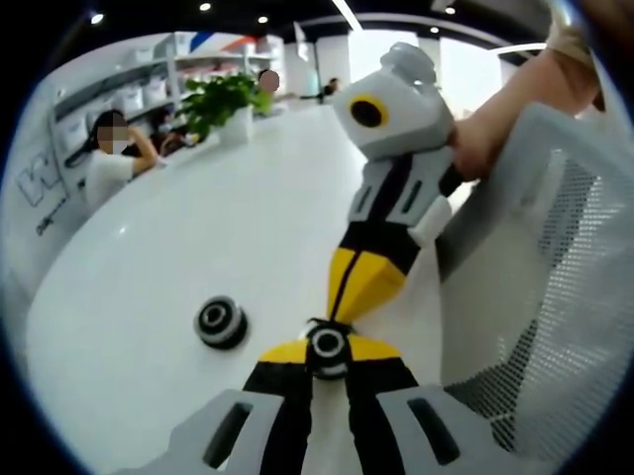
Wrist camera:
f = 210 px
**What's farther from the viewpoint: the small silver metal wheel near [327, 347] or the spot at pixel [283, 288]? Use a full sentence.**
Between the small silver metal wheel near [327, 347] and the spot at pixel [283, 288], the one lying at greater depth is the spot at pixel [283, 288].

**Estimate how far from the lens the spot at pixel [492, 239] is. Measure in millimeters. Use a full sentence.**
In camera coordinates, the spot at pixel [492, 239] has a depth of 147 millimeters.

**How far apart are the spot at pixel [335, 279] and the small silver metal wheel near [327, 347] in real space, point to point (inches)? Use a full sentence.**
The distance of the spot at pixel [335, 279] from the small silver metal wheel near [327, 347] is about 1.8 inches.

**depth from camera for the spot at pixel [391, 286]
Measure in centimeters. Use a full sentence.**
From the viewpoint of this photo, the spot at pixel [391, 286] is 12.1 centimeters away.

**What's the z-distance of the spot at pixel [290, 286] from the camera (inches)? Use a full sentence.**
The z-distance from the camera to the spot at pixel [290, 286] is 7.1 inches.

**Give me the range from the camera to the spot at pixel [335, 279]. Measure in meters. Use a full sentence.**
The range from the camera to the spot at pixel [335, 279] is 0.134 meters.

